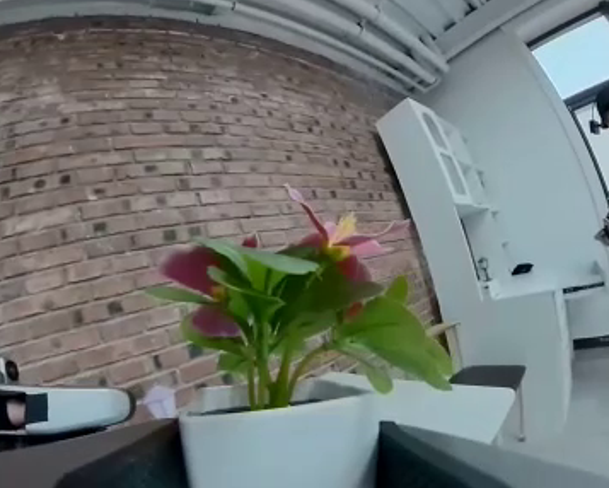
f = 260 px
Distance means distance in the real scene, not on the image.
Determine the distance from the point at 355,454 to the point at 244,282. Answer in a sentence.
The real-world distance between the point at 355,454 and the point at 244,282 is approximately 6.8 centimeters.
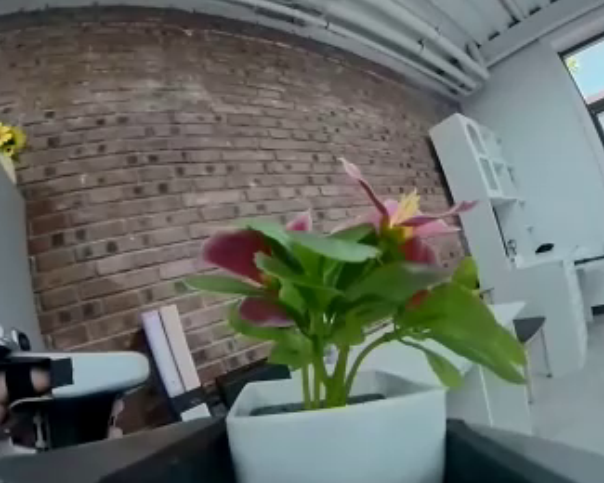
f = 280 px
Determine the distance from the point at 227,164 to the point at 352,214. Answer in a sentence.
The real-world distance between the point at 227,164 and the point at 352,214 is approximately 62.3 centimeters.
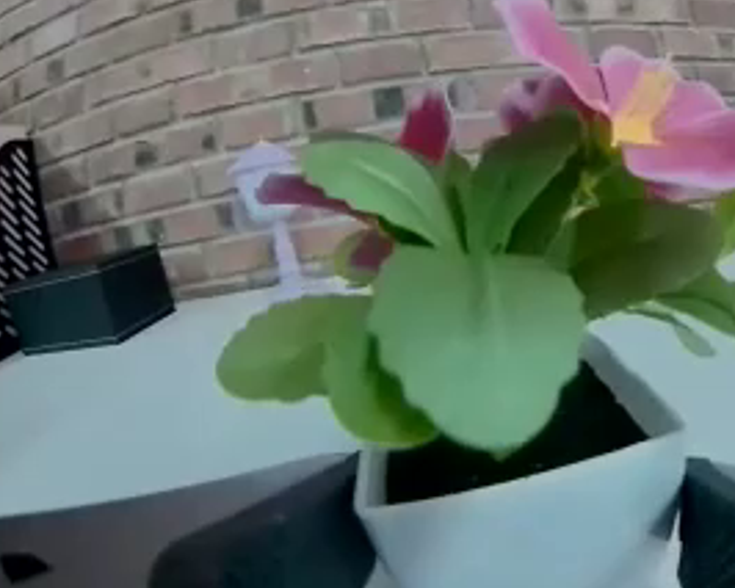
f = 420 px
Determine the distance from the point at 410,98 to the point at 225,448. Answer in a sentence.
The real-world distance between the point at 410,98 and the point at 225,448 is approximately 48.2 centimeters.
